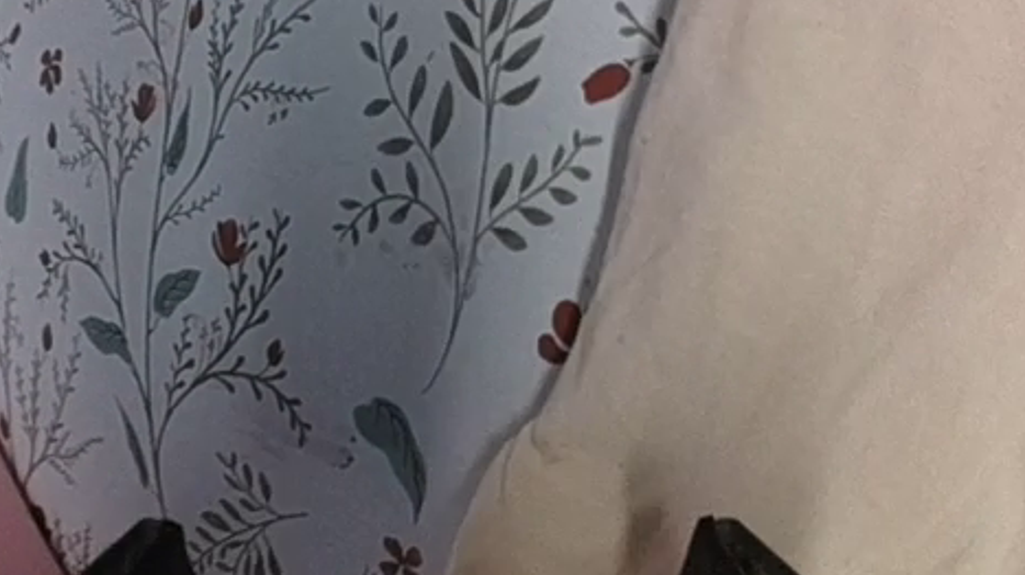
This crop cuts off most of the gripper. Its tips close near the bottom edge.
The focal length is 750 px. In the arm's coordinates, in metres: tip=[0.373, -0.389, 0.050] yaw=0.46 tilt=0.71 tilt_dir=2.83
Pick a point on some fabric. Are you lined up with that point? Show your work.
Fabric: at (863, 339)
Going straight down, the gripper lands at: (549, 480)
Offset right in the picture ≈ 0.052 m
Offset up in the picture ≈ 0.029 m
Picture right, in the arm's axes = (cos(yaw), sin(yaw)) = (cos(0.46), sin(0.46)) = (0.896, 0.444)
Picture up, in the arm's axes = (-sin(yaw), cos(yaw)) = (-0.444, 0.896)
Move = offset right × picture right + offset up × picture up = 0.052 × (0.896, 0.444) + 0.029 × (-0.444, 0.896) = (0.034, 0.049) m
Target = tip + move = (0.373, -0.389) + (0.034, 0.049) = (0.407, -0.340) m
Distance to move = √(0.034² + 0.049²) = 0.060 m
Lined up (within 0.02 m)? 0.060 ≥ 0.02, so no
